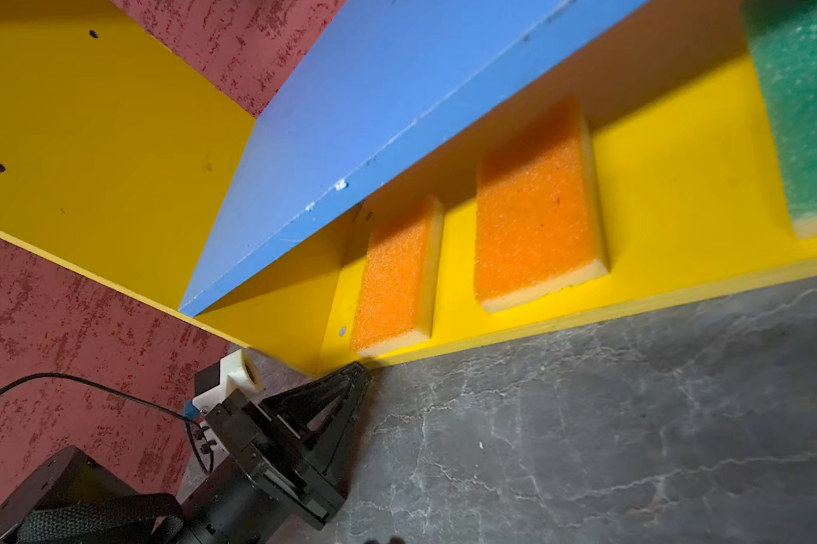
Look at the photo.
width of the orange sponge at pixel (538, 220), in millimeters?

about 71 mm

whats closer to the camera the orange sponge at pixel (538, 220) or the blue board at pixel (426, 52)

the blue board

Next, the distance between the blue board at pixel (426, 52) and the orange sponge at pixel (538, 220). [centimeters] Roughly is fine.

about 11 cm

